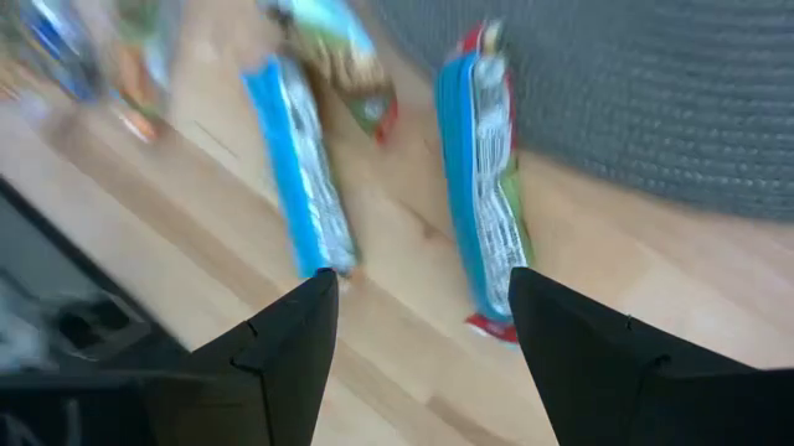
Do I correct left or right to get aligned with the wrapper at pixel (473, 84)? -> right
How far vertically does the wrapper at pixel (473, 84) sit from the gripper's forward line, in the gripper's own frame? -> up by 0.051 m
How far does the hand need to go straight ahead to be even with the wrapper at pixel (473, 84)? -> about 0.058 m
